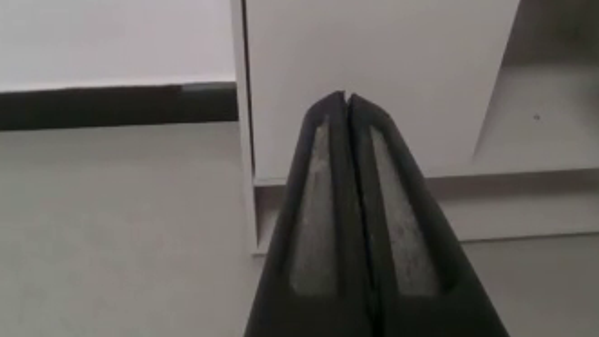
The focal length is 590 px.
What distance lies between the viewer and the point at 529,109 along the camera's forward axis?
0.643 meters

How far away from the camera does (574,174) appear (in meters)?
0.734

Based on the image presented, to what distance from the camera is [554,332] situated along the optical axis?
2.050 feet

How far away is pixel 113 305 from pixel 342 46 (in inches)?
14.29

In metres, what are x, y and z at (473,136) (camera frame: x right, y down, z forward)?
(0.164, -0.030, 0.558)

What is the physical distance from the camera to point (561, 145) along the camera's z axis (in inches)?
24.07

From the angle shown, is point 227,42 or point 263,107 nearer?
point 263,107

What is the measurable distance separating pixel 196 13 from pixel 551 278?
1.665 feet

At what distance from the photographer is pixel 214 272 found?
646 mm

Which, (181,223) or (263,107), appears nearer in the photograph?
(263,107)

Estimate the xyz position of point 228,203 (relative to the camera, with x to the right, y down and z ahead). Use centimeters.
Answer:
(-8.6, 4.1, 70.7)

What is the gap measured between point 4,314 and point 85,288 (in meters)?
0.082

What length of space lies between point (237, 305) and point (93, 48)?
1.158 ft

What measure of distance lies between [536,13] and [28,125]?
66.2cm

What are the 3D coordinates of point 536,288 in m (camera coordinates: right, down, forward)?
(0.261, 0.133, 0.657)

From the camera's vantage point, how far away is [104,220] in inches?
26.97

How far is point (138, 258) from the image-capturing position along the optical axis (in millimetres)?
654

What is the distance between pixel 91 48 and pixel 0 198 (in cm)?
20.9

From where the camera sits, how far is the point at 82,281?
24.90 inches

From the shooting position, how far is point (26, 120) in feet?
2.473
